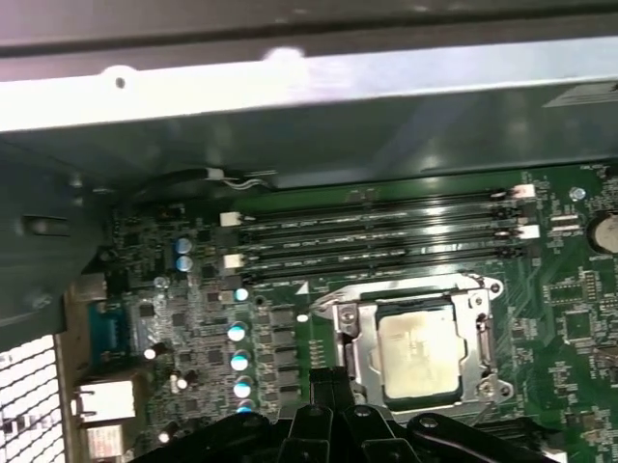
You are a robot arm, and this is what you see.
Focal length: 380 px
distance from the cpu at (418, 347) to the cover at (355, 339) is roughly 3.2 centimetres
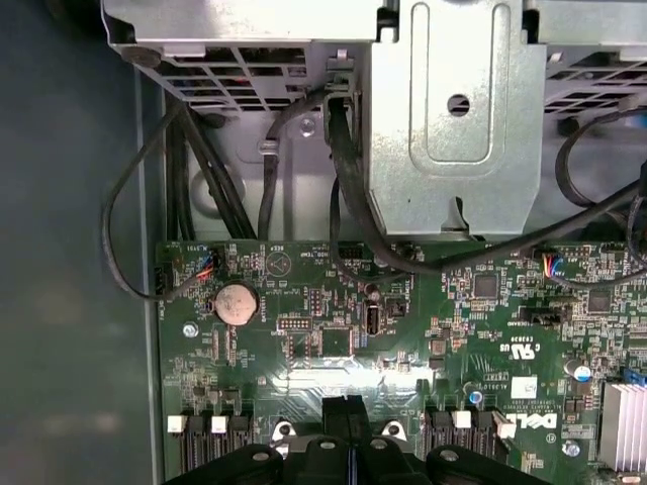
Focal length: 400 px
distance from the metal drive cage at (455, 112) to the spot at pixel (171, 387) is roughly 18.2 centimetres
